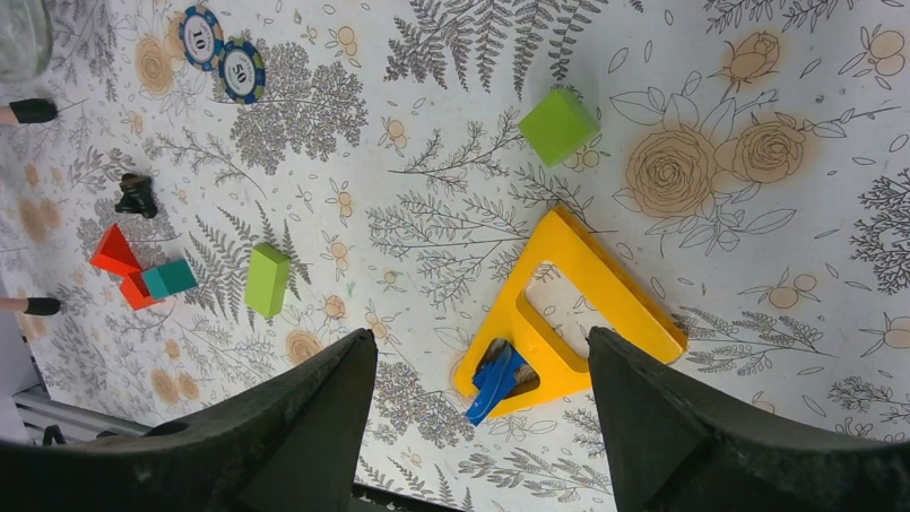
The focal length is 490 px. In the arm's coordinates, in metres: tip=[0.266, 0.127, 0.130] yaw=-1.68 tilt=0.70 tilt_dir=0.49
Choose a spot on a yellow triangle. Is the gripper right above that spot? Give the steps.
Yellow triangle: pixel (561, 243)
Spot straight below the gripper: (578, 251)
Error right in the image ≈ -0.009 m
Error up in the image ≈ 0.003 m
Image right, in the arm's axes = (cos(yaw), sin(yaw)) = (cos(-1.68), sin(-1.68)) = (-0.109, -0.994)
Image up, in the arm's axes = (-sin(yaw), cos(yaw)) = (0.994, -0.109)
Move = error right × image right + error up × image up = -0.009 × (-0.109, -0.994) + 0.003 × (0.994, -0.109) = (0.004, 0.009) m
New position = tip + move = (0.266, 0.127) + (0.004, 0.009) = (0.270, 0.136) m
Distance to move = √(0.004² + 0.009²) = 0.010 m
Lined up (within 0.02 m)? 0.010 < 0.02, so yes
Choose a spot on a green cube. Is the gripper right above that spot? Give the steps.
Green cube: pixel (557, 127)
Spot straight below the gripper: (578, 251)
Error right in the image ≈ -0.011 m
Error up in the image ≈ 0.059 m
Image right, in the arm's axes = (cos(yaw), sin(yaw)) = (cos(-1.68), sin(-1.68)) = (-0.109, -0.994)
Image up, in the arm's axes = (-sin(yaw), cos(yaw)) = (0.994, -0.109)
Move = error right × image right + error up × image up = -0.011 × (-0.109, -0.994) + 0.059 × (0.994, -0.109) = (0.060, 0.005) m
New position = tip + move = (0.266, 0.127) + (0.060, 0.005) = (0.326, 0.132) m
Distance to move = √(0.060² + 0.005²) = 0.060 m
Lined up (within 0.02 m)? 0.060 ≥ 0.02, so no
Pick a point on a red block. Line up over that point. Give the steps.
Red block: pixel (114, 259)
Spot straight below the gripper: (578, 251)
Error right in the image ≈ -0.408 m
Error up in the image ≈ -0.052 m
Image right, in the arm's axes = (cos(yaw), sin(yaw)) = (cos(-1.68), sin(-1.68)) = (-0.109, -0.994)
Image up, in the arm's axes = (-sin(yaw), cos(yaw)) = (0.994, -0.109)
Move = error right × image right + error up × image up = -0.408 × (-0.109, -0.994) + (-0.052) × (0.994, -0.109) = (-0.007, 0.411) m
New position = tip + move = (0.266, 0.127) + (-0.007, 0.411) = (0.259, 0.538) m
Distance to move = √((-0.007)² + 0.411²) = 0.411 m
Already lined up (within 0.02 m)? 0.411 ≥ 0.02, so no
